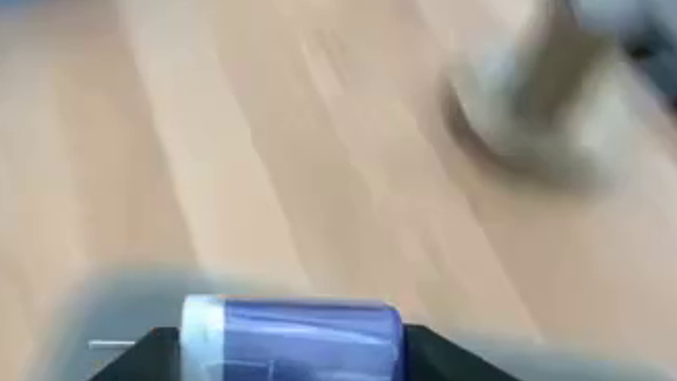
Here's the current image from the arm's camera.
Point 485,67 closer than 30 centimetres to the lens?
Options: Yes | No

No

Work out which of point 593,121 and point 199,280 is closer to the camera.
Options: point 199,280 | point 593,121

point 199,280

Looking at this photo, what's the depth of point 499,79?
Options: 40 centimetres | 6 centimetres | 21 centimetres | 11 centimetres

40 centimetres

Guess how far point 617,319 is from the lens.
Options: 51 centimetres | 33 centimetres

33 centimetres

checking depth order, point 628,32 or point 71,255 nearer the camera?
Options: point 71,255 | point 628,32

point 71,255

